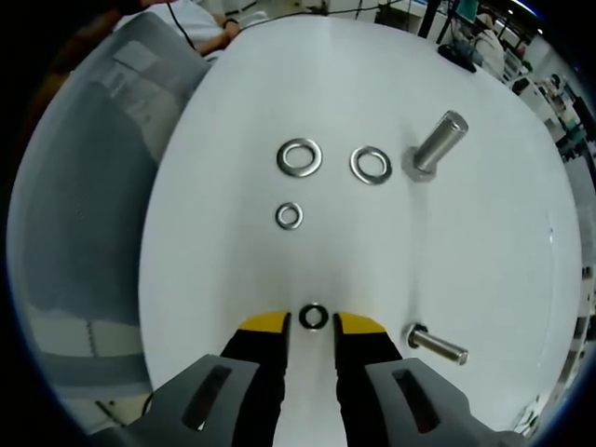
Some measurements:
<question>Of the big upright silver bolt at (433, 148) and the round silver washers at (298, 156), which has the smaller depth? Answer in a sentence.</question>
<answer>The big upright silver bolt at (433, 148) and the round silver washers at (298, 156) differ in depth, and the closer of them is the big upright silver bolt.</answer>
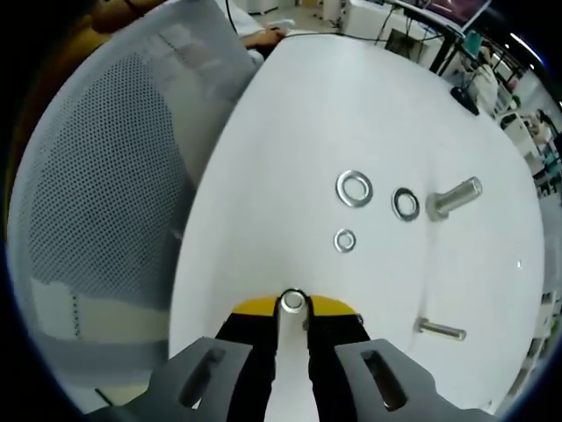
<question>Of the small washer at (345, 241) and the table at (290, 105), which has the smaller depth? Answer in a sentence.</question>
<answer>The small washer at (345, 241) and the table at (290, 105) differ in depth, and the closer of them is the small washer.</answer>
